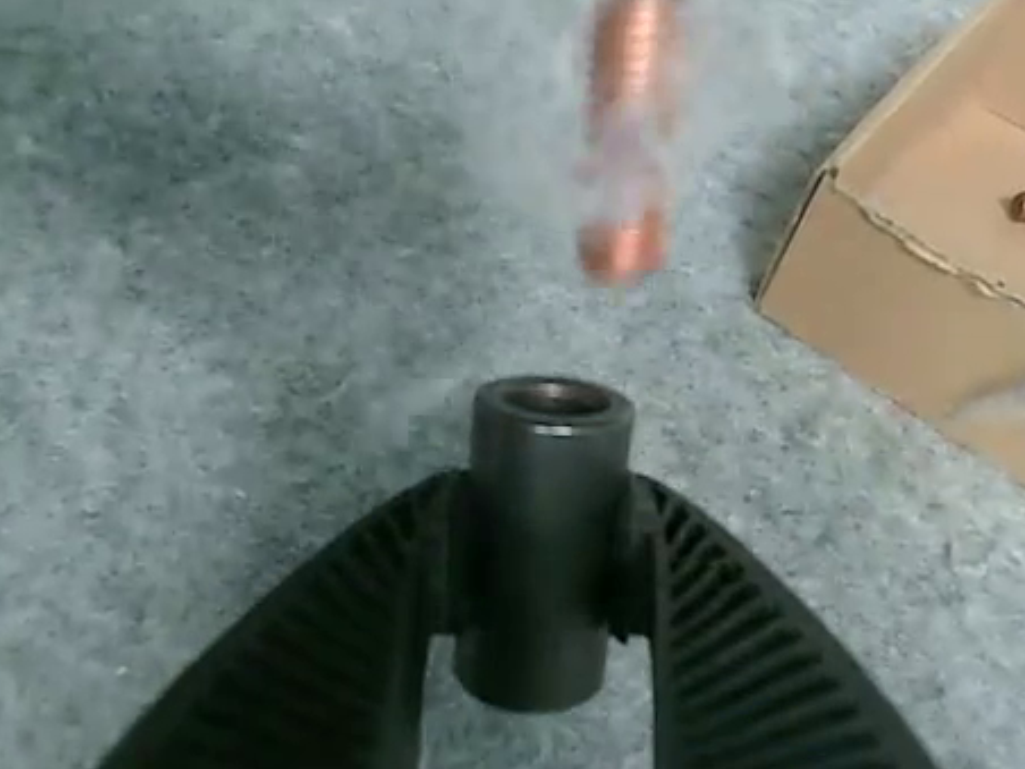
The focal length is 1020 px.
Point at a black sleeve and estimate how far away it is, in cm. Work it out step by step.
Position in the image: (547, 522)
Edges: (535, 713), (546, 377)
Size in the image = √((546 − 535)² + (713 − 377)²) = 336 px
Physical size ≈ 3.9 cm
Depth = focal length × physical size ÷ size in the image = 1020 × 3.9 ÷ 336 = 11.8 cm
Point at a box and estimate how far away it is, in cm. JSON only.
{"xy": [935, 327], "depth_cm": 24.0}
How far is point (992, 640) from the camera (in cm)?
22.0
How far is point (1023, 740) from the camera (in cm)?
20.7
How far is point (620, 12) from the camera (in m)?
0.10
